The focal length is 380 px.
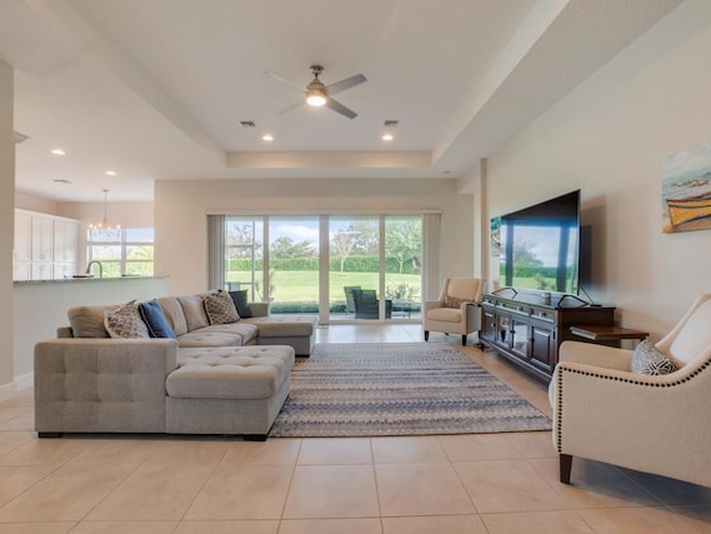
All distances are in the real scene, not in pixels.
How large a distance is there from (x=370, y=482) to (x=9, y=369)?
319 centimetres

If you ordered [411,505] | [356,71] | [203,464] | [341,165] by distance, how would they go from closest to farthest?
[411,505] < [203,464] < [356,71] < [341,165]

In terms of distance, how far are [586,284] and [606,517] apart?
2.17 meters

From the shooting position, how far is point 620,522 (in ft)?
5.22

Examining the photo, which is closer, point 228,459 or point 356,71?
point 228,459

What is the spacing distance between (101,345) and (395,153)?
5022 millimetres

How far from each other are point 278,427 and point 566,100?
12.5ft

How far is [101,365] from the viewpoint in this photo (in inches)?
94.9

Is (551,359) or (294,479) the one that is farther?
(551,359)

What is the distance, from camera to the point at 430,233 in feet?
23.2

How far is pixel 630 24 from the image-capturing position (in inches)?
97.4

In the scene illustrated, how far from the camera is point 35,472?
80.6 inches

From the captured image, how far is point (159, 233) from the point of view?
708 centimetres

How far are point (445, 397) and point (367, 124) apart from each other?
357cm

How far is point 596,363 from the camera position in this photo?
2.18 meters

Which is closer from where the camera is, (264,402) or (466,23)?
(264,402)

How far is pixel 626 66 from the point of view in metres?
2.80

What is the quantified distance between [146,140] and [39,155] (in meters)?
2.16

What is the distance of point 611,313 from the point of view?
300 cm

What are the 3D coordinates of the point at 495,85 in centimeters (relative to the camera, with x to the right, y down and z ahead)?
(129, -167, 346)

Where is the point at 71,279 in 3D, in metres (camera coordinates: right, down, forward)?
(-3.04, 0.13, 4.15)

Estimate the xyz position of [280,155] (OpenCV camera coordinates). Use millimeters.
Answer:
(-1224, -1828, 6264)

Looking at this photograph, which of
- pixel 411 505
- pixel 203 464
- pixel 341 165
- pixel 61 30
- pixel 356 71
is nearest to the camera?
pixel 411 505
